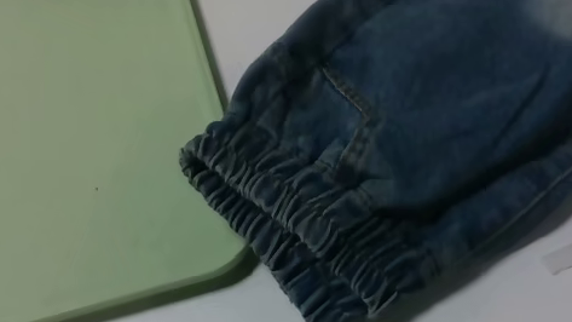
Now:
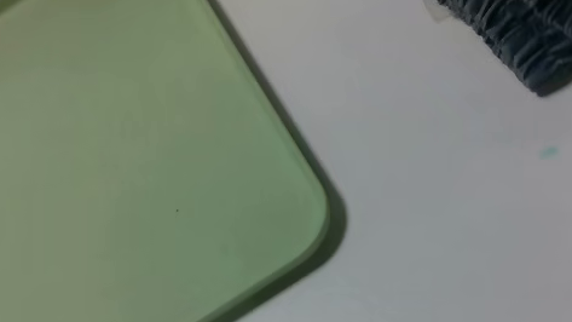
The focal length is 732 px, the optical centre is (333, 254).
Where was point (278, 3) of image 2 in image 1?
[256, 21]
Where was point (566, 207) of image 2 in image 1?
[472, 298]
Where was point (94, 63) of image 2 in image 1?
[51, 14]
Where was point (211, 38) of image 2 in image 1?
[180, 31]
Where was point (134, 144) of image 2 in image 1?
[70, 108]
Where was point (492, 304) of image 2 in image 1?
out of view
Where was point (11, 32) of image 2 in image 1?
out of view
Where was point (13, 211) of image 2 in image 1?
out of view
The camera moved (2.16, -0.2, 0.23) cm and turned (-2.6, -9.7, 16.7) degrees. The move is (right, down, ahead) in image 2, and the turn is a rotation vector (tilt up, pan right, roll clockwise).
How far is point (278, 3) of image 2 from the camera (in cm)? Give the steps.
Match in image 1: (256, 21)
Lens distortion: small
Corrected for the turn = (256, 21) rotated by (2.6, 9.7, -16.7) degrees = (310, 1)
Shift in x = 310 − 278 = 32 px
Pixels from centre = 310 − 333 = -23 px
Depth = (focal length × move right − pixels from centre × move ahead) ÷ shift = (732 × 2.16 − (-23) × 0.23) ÷ 32 = (1581.12 − (-5.29)) ÷ 32 = 1586.41 ÷ 32 = 49.6 cm
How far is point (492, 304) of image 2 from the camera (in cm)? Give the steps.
Match in image 1: out of view, so can't triangulate
Depth ≈ 36.0 cm
